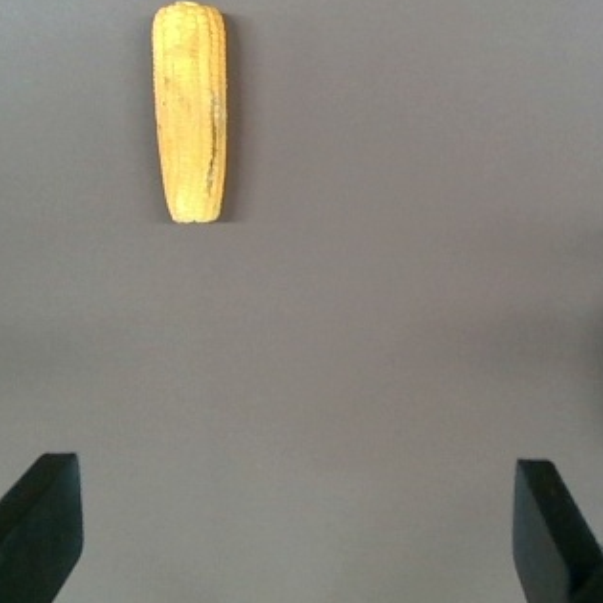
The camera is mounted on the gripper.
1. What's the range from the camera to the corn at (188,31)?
498mm
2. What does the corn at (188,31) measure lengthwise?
151mm
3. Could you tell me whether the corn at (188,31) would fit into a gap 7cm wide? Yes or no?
Yes
